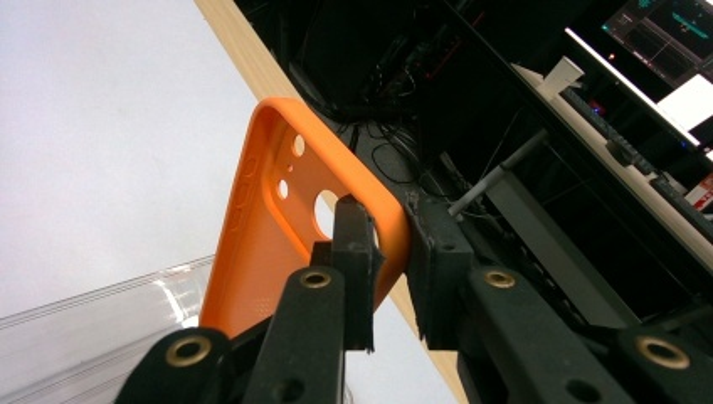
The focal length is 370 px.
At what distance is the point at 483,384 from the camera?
0.066 m

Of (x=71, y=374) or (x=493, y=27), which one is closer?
(x=71, y=374)

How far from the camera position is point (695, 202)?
3.768 ft

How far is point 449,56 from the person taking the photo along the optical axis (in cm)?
188.4

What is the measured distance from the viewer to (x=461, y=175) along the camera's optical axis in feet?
6.310

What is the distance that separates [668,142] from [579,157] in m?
0.688

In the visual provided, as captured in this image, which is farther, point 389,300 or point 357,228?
point 389,300

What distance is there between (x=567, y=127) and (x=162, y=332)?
0.904m

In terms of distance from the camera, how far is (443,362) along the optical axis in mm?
347

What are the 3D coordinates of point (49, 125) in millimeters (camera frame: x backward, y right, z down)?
(-259, -219, -54)

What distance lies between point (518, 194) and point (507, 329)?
1577 mm

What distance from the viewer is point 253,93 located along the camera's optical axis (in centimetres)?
45.3

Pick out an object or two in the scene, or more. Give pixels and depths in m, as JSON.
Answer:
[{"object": "orange phone case", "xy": [278, 228], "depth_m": 0.144}]

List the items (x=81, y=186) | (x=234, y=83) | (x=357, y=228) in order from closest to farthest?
(x=357, y=228) → (x=81, y=186) → (x=234, y=83)

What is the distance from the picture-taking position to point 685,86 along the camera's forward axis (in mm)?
1116

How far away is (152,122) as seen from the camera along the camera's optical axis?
1.026 feet

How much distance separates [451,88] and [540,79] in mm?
680

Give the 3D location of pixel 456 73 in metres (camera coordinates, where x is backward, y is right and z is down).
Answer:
(-1.798, 0.497, -0.631)
